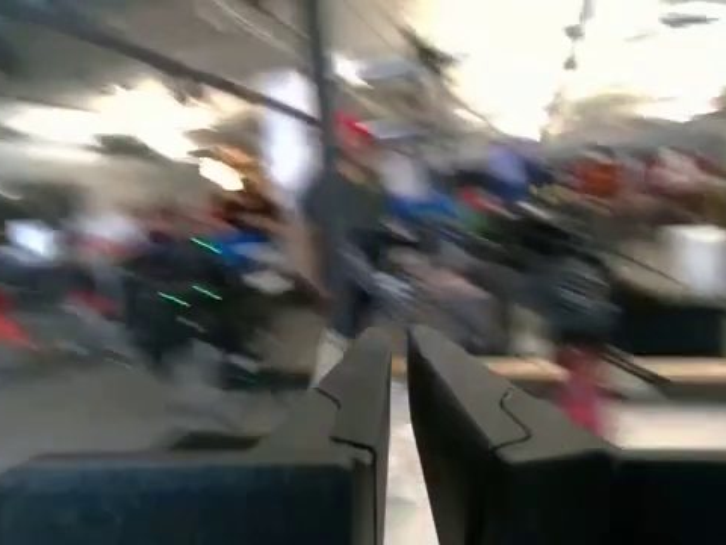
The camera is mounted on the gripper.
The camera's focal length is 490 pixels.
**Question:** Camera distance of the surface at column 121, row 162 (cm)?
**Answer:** Around 336.5 cm.

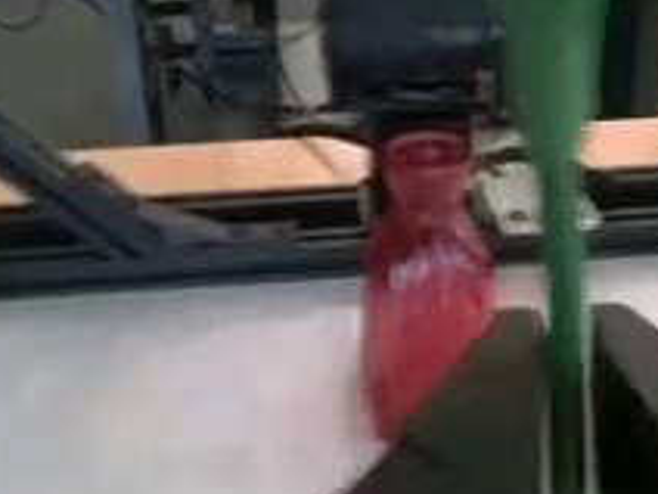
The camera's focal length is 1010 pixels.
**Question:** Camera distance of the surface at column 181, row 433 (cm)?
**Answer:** Around 41.8 cm.

